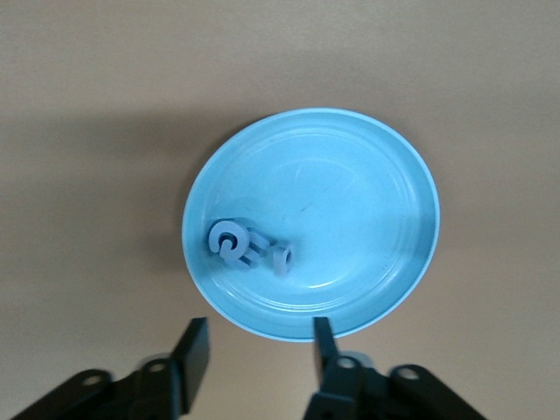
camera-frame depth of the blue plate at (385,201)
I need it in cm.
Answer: approx. 26.3 cm
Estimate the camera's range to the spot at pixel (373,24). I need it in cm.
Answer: approx. 22.4 cm
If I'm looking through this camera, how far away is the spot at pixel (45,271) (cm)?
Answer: approx. 27.3 cm
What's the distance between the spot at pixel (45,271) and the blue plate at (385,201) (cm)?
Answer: approx. 27.9 cm
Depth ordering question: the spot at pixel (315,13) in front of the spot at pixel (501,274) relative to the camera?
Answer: yes
